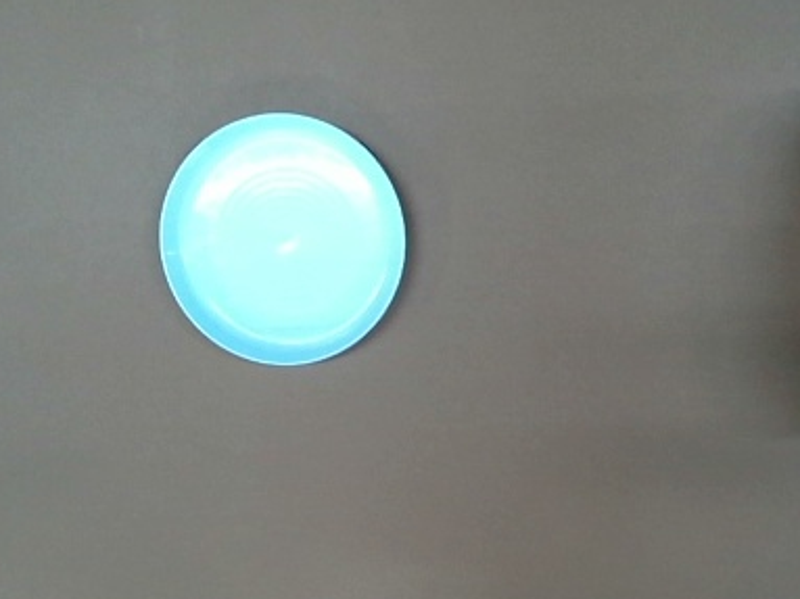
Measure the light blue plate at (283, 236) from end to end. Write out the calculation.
True span ≈ 18.6 cm
Edge pixels: (283, 113), (283, 364)
Span in pixels = 364 - 113 = 251 px
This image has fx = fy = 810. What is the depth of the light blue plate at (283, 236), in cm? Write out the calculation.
Depth = focal length × true span / span in pixels = 810 × 18.6 / 251 = 60.0 cm
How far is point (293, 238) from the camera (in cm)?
61.5
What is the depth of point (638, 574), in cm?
64.9
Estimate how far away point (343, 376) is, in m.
0.634
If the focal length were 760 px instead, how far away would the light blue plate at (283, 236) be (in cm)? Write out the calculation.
Depth = focal length × true span / span in pixels = 760 × 18.6 / 251 = 56.3 cm
